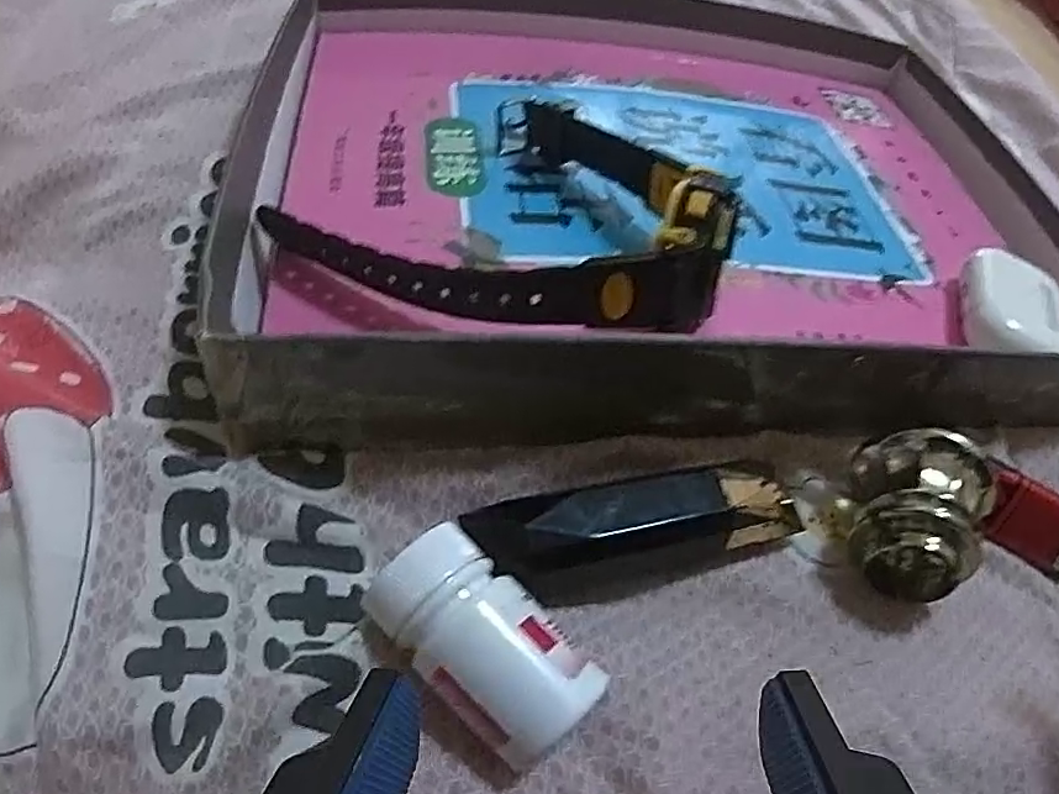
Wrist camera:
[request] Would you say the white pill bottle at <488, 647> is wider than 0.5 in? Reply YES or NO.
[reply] YES.
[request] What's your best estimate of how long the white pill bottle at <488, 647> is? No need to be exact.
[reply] 5 cm.
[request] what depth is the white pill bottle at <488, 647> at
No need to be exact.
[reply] 14 cm.
